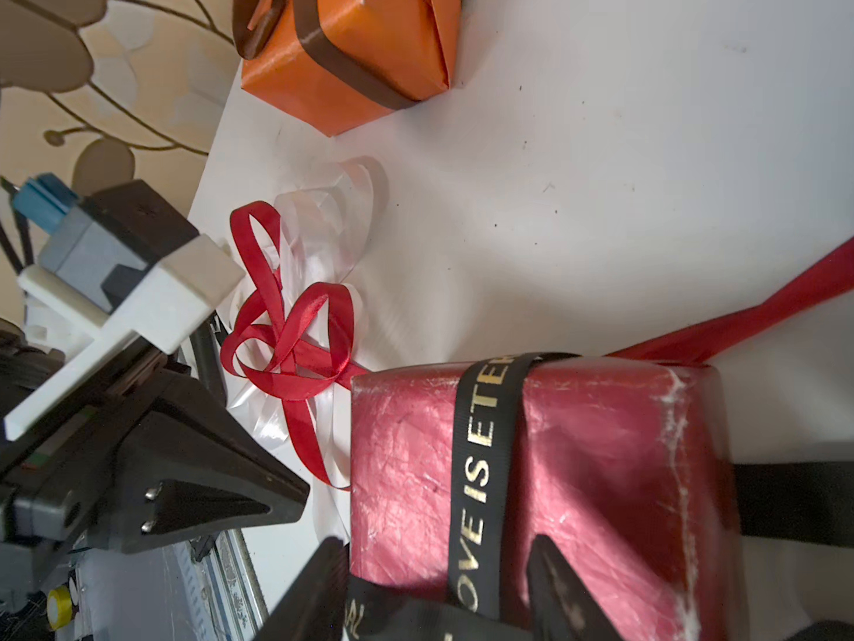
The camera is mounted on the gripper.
TCP to the red ribbon seen at 283,381 along tool axis: 21.2 centimeters
left-right and up-down from the gripper axis to the dark red gift box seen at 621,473: right by 5.2 centimeters, then up by 0.7 centimeters
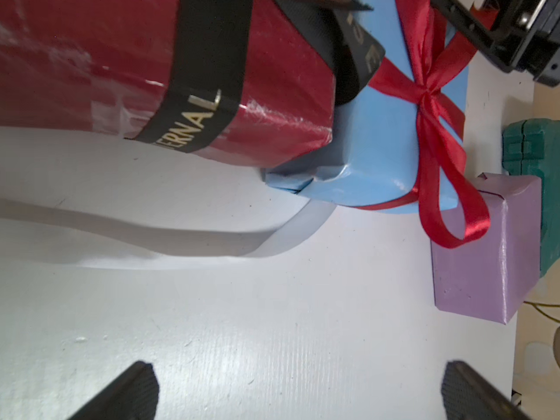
TCP to the lilac box seen at 484,273 along tool axis: 19.0 centimeters
left-right and up-down from the gripper axis to the light-blue paper-wrapped box seen at 364,170: right by 3.3 centimeters, then up by 3.6 centimeters
